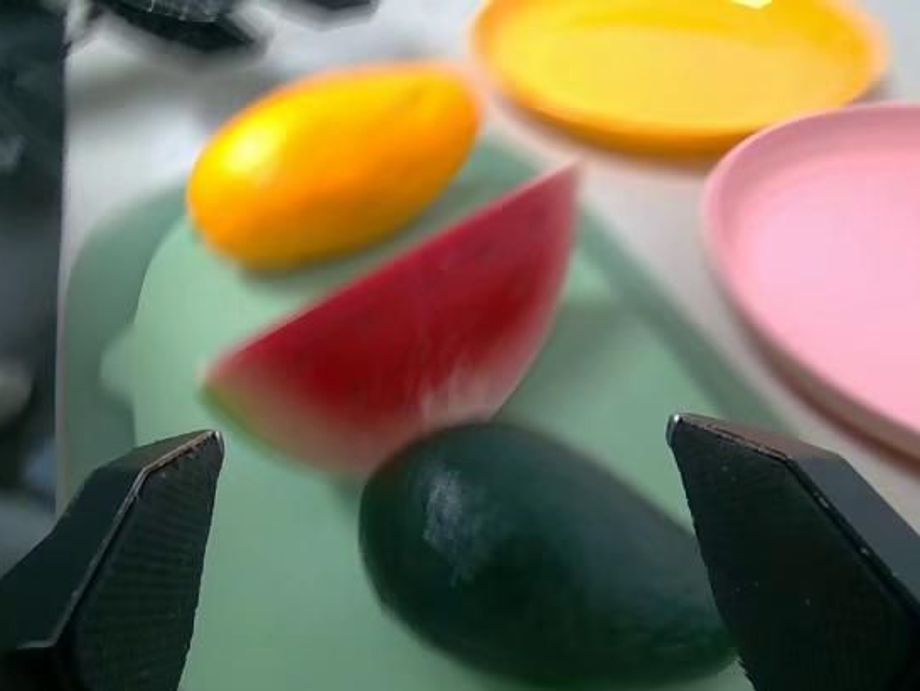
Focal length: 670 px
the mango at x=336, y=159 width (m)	0.064
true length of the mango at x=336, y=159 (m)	0.110
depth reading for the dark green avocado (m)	0.126
